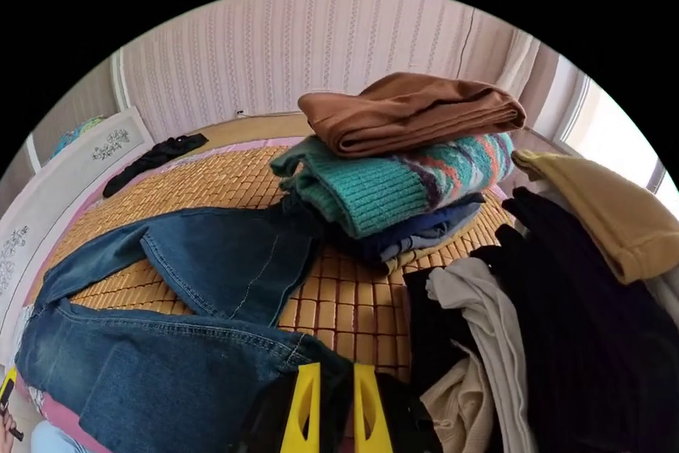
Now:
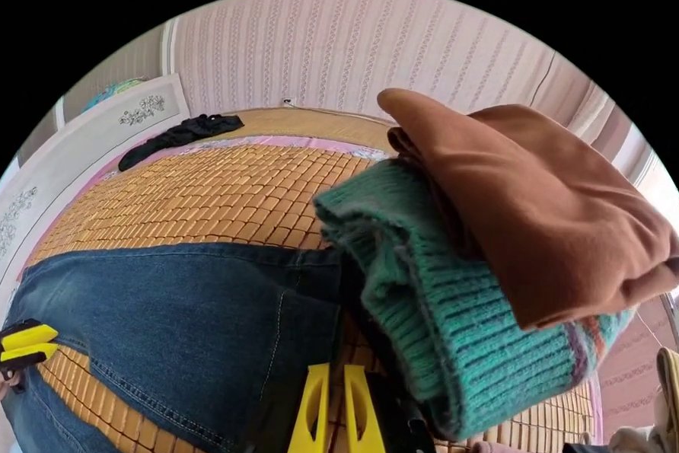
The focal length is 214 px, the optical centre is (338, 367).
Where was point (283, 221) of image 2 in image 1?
[256, 193]
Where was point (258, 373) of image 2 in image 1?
[249, 260]
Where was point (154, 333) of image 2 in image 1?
[178, 262]
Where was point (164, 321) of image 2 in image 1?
[184, 256]
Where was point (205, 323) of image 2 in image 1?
[213, 248]
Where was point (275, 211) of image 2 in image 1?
[250, 189]
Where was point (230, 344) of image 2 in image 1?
[230, 253]
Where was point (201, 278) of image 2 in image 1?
[206, 230]
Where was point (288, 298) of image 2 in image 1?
[264, 224]
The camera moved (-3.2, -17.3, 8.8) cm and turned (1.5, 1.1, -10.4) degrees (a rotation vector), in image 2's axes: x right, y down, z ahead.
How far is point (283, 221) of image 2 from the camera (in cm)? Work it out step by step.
Match in image 1: (256, 193)
Lens distortion: too large to triangulate
Depth by eye ≈ 27.0 cm
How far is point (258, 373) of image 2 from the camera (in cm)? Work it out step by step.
Match in image 1: (249, 260)
Lens distortion: too large to triangulate
Depth by eye ≈ 18.5 cm
